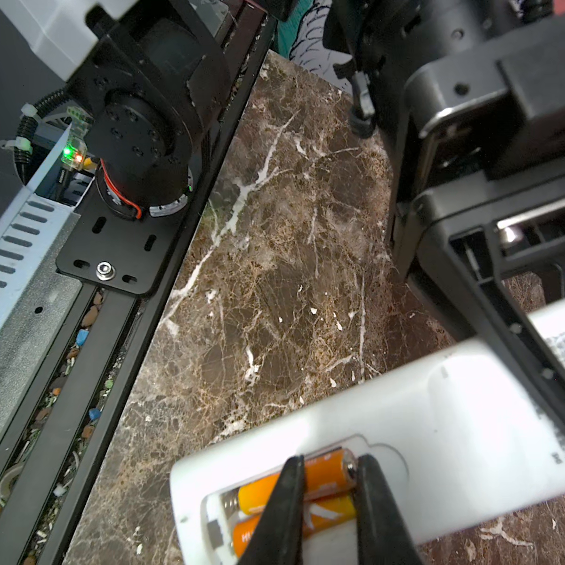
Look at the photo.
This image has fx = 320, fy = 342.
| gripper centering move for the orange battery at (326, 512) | Right by 0.1cm, down by 1.6cm |
